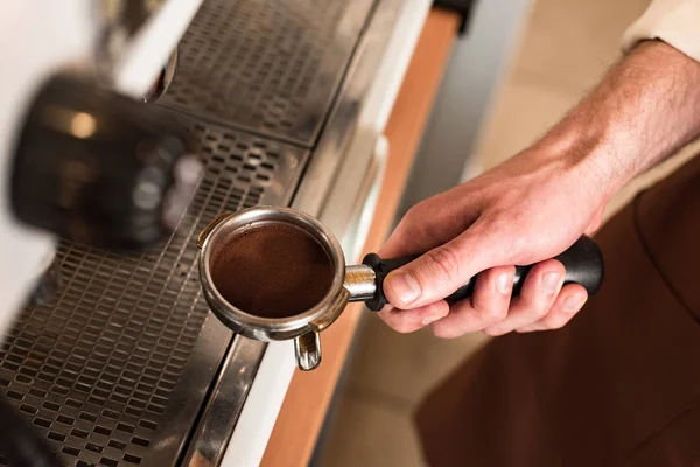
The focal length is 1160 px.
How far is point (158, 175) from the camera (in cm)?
40.6
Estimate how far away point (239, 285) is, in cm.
54.3
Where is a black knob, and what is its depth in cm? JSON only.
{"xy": [100, 167], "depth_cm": 40.2}
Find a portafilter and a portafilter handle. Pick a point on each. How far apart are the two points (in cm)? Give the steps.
Portafilter: at (327, 277), depth ≈ 55.1 cm
Portafilter handle: at (378, 269), depth ≈ 59.2 cm
Difference across the image ≈ 2.6 cm
Depth difference = 59.2 − 55.1 = 4.1 cm
Straight-line distance = √(difference across the image² + depth difference²) = √(2.6² + 4.1²) = 4.9 cm
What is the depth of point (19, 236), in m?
0.43
